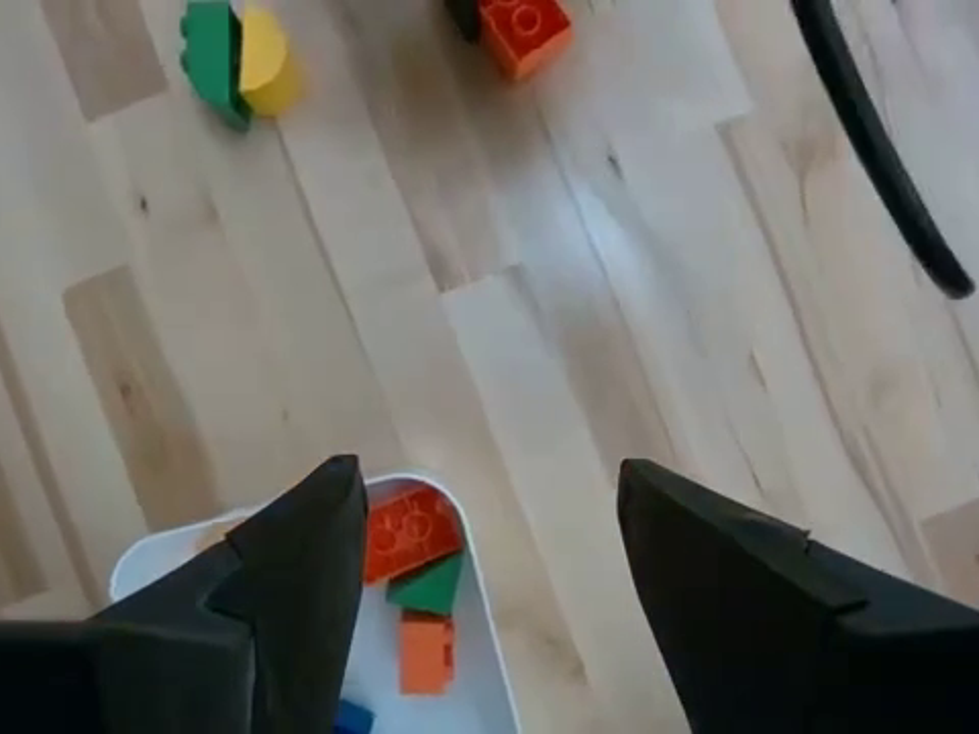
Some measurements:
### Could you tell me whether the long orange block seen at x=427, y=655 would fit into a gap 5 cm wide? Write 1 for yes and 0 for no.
1

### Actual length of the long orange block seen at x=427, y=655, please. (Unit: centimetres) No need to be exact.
4 cm

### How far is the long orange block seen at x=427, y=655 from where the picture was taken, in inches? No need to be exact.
12 in

